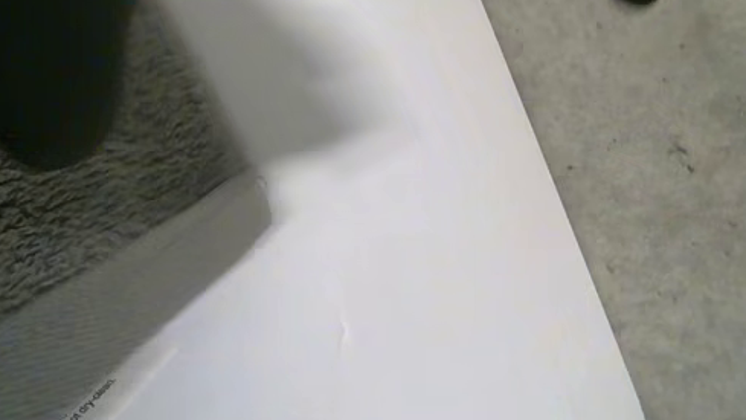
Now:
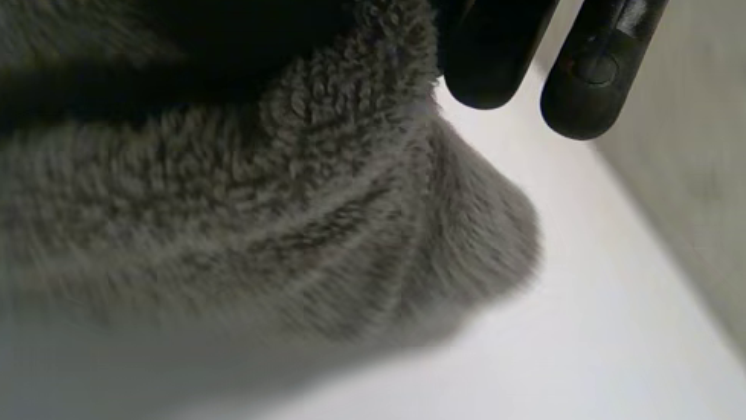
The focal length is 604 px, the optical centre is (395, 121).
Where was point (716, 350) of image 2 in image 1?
[504, 136]
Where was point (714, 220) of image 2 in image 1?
[540, 1]
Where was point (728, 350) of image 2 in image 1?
[518, 140]
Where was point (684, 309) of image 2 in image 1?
[481, 88]
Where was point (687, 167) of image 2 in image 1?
out of view
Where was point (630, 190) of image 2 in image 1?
out of view
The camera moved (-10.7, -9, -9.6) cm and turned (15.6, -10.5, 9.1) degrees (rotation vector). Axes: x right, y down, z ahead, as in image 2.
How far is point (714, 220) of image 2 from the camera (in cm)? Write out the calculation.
Same point in image 1: (540, 1)
Lens distortion: small
Without the rotation = (540, 1) rotated by (-15.6, 10.5, -9.1) degrees = (650, 133)
Shift in y = 133 - 220 = -87 px
Pixels from centre = 133 - 121 = 12 px
Depth = (focal length * move down - pixels from centre * move ahead) / shift = (604 * (-9) - 12 * (-9.6)) / (-87) = (-5436 - (-115.2)) / (-87) = -5320.8 / (-87) = 61.2 cm
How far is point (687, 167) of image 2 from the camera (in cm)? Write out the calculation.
Same point in image 1: out of view, so can't triangulate
Estimated depth ~ 61.7 cm
